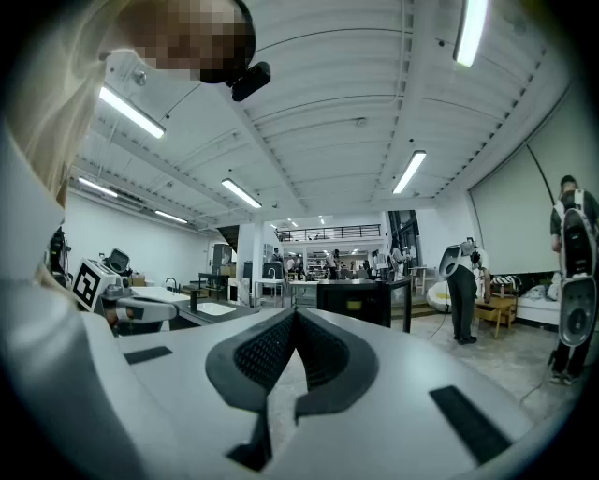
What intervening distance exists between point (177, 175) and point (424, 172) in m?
5.021

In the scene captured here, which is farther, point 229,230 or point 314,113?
point 229,230

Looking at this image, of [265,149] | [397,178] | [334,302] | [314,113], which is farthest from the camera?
[397,178]

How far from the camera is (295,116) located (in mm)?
1431

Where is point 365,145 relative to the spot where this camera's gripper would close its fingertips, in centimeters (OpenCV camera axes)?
(102.9, -142.9, 172.5)

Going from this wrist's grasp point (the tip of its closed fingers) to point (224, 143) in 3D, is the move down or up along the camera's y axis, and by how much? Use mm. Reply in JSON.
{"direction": "up", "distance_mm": 1433}

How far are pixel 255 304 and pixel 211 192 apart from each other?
326.8 centimetres

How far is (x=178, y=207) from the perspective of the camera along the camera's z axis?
3.618 metres

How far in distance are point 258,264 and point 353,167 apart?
3526 mm

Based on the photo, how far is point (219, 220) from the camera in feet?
15.481

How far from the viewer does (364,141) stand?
1.747 meters

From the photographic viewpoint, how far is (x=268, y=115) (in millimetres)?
1402

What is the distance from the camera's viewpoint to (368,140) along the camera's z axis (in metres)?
1.719

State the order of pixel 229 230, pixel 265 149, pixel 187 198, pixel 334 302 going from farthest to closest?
pixel 229 230 → pixel 187 198 → pixel 265 149 → pixel 334 302

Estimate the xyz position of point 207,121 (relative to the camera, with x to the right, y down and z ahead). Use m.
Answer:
(-1.188, -1.476, 1.330)

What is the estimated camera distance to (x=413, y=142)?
1.559 m

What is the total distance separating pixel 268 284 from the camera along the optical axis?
3.899 metres

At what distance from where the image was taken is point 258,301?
151.09 inches

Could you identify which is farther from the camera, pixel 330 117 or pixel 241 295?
pixel 241 295

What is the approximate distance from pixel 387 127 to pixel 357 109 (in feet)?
1.810

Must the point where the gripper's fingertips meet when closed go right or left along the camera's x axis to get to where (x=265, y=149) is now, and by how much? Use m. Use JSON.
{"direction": "left", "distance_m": 0.489}

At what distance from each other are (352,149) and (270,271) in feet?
12.223

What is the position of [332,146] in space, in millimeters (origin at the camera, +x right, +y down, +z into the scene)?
(515, -1353, 1912)

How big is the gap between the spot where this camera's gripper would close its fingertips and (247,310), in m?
1.340

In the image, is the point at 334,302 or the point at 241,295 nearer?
the point at 334,302

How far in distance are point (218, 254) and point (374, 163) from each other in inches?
214.57

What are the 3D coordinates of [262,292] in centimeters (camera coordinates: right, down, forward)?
(-111.1, 172.9, 404.3)
